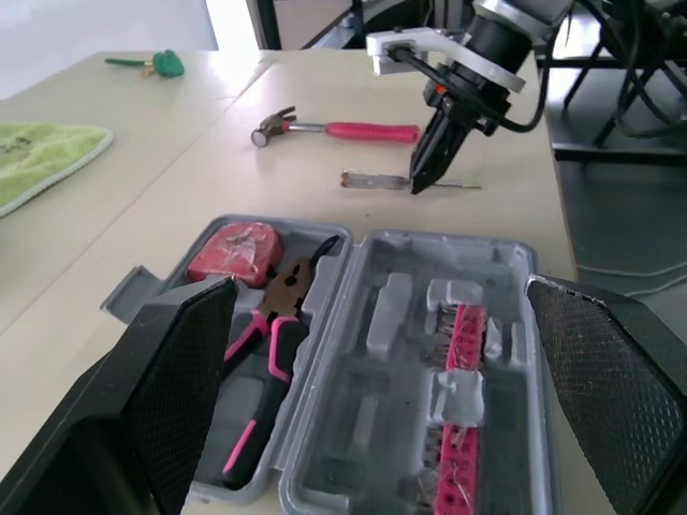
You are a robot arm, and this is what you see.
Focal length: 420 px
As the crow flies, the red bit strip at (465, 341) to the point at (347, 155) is 26 centimetres.
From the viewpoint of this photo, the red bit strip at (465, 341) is 24 centimetres away.
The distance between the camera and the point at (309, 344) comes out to 25 centimetres.
